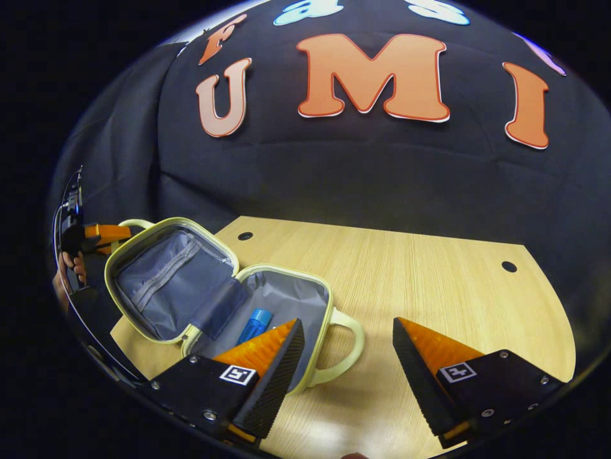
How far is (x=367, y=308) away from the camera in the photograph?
1.197 ft

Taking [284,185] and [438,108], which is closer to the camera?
[438,108]

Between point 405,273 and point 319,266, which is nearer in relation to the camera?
point 405,273

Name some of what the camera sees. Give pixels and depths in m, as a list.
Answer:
- looped handle [345, 350]: 0.287 m
- small yellow-trimmed suitcase [291, 299]: 0.402 m

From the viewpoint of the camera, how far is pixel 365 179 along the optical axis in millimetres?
509

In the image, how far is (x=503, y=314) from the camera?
0.25 meters

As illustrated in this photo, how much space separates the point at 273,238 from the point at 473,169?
61.0 centimetres

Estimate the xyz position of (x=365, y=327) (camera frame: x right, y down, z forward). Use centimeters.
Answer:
(10.2, 20.3, 32.6)

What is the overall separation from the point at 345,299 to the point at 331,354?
0.459ft

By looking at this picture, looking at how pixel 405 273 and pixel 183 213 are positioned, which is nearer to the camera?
pixel 405 273

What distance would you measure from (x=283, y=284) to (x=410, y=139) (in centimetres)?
45.9

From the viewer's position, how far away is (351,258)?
51.2 centimetres

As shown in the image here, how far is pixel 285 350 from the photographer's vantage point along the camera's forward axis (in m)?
0.10

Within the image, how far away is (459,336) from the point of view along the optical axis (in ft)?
0.82

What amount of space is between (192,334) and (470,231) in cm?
73.0

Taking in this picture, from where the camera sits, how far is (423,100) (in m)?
0.31

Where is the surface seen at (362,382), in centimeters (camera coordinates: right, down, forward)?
(7.2, 26.9, 22.6)

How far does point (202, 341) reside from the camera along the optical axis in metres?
0.27
